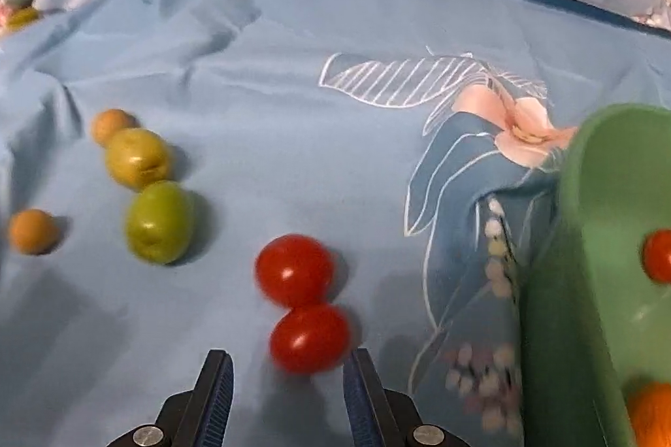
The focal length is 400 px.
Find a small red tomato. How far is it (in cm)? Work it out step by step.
Location: (310, 338)
Opposite edges: (270, 347), (349, 332)
Span in the image = sqrt((349 - 270)^2 + (347 - 332)^2) = 80 px
True span: about 2.9 cm
Depth = focal length * true span / span in the image = 400 * 2.9 / 80 = 14.5 cm
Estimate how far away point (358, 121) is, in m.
0.21
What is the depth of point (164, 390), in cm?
15.1
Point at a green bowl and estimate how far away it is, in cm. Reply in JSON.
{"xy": [571, 302], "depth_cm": 8.1}
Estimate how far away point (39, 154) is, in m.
0.23
